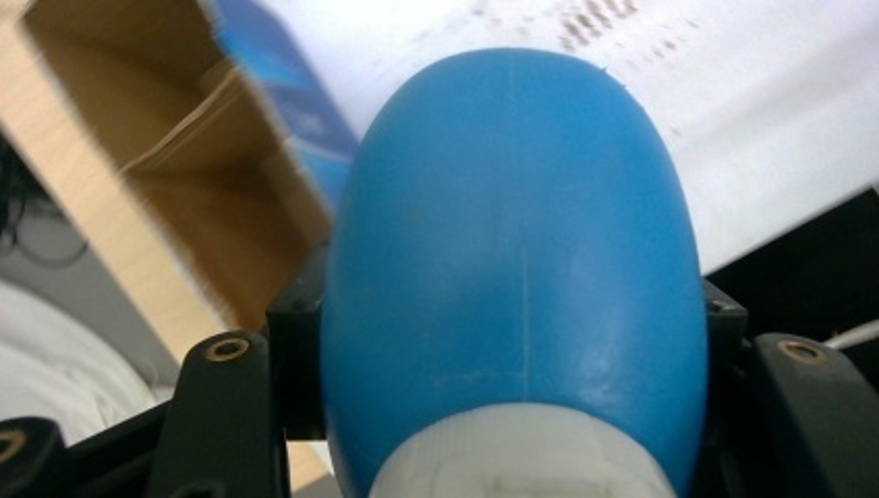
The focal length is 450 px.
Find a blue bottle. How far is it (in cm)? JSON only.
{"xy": [515, 355], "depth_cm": 6.1}
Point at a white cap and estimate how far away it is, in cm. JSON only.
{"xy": [517, 451], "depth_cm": 5.3}
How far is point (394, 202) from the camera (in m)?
0.07
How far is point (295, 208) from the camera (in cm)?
41.1
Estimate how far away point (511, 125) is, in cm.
7.2
